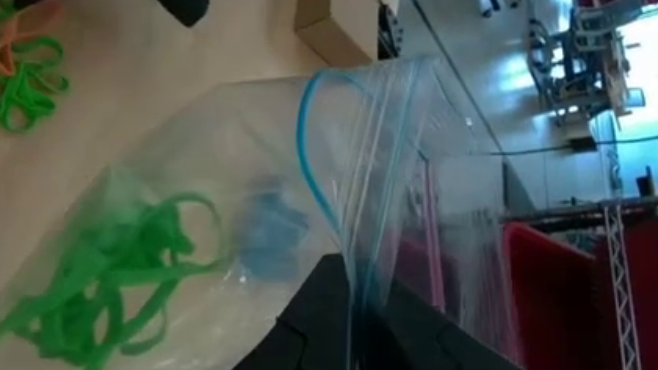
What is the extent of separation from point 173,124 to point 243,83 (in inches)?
4.33

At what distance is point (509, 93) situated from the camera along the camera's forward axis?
4964 millimetres

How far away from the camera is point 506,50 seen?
16.476 ft

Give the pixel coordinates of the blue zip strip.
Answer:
(301, 146)

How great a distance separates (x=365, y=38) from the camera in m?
0.639

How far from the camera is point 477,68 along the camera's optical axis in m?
4.273

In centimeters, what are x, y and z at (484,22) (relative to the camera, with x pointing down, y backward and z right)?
(-147.0, -469.7, 140.4)

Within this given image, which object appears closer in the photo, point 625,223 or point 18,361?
point 18,361

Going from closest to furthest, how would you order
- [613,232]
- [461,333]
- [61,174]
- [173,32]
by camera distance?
[461,333], [61,174], [173,32], [613,232]

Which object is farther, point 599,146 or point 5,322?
point 599,146

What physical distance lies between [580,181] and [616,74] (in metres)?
1.108

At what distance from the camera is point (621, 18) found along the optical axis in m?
5.014

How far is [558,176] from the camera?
5379 mm

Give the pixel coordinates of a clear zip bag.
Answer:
[180, 187]

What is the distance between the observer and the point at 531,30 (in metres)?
5.462

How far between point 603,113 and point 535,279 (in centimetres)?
458.4

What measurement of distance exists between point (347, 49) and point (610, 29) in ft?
17.671

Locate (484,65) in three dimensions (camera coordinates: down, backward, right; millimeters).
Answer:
(-1029, -4455, 1331)

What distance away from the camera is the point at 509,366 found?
62 millimetres
